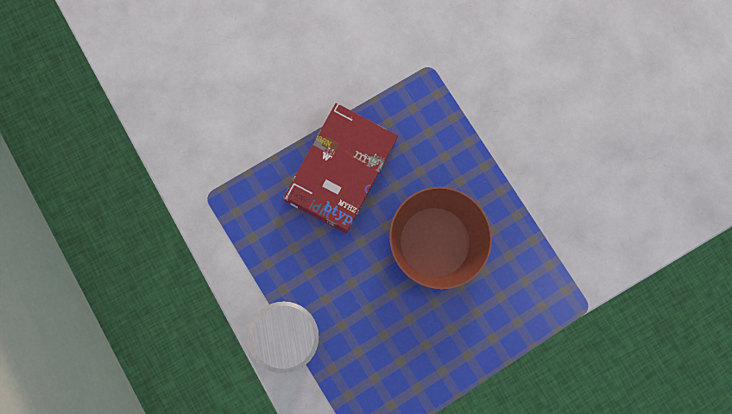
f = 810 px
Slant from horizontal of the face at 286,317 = 0 degrees
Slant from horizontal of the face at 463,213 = 63 degrees
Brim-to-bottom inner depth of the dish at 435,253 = 3.7cm
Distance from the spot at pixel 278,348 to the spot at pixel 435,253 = 23.2cm
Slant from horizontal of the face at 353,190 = 0 degrees
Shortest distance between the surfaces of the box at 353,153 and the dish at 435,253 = 3.8cm
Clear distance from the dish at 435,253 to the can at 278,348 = 10.8cm
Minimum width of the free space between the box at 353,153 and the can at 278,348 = 10.0cm
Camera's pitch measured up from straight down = 12 degrees
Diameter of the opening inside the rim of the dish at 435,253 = 10.7cm
